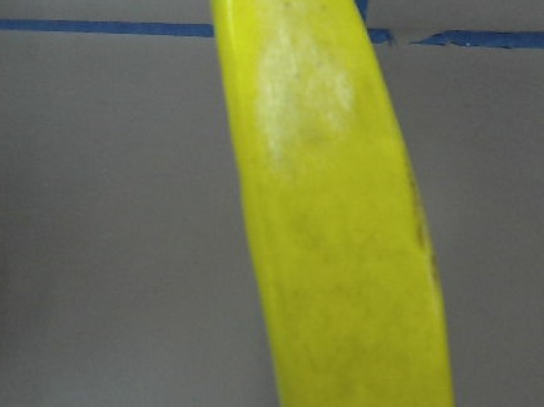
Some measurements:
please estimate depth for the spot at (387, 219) It's roughly 12.2 centimetres from the lens.
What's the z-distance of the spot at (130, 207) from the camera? Its depth is about 46.7 centimetres.
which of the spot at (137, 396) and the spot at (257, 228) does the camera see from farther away I think the spot at (137, 396).
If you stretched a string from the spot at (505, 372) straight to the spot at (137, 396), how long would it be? My estimate is 27.0 centimetres.
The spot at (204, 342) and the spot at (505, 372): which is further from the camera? It would be the spot at (204, 342).
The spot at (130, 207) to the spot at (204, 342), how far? They're about 12.2 centimetres apart.
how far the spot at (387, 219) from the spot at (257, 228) roughly 2.8 centimetres
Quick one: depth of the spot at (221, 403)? Around 42.2 centimetres.
